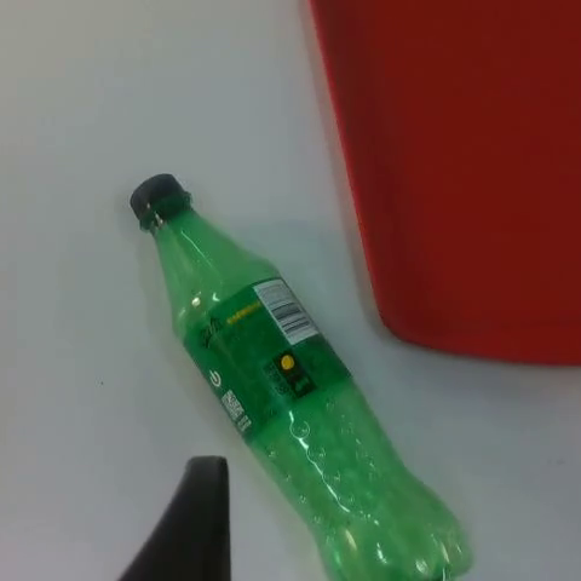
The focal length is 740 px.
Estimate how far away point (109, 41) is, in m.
0.465
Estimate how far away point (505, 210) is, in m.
0.439
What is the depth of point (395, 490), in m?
0.319
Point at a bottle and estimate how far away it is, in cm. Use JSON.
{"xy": [287, 392], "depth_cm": 32.6}
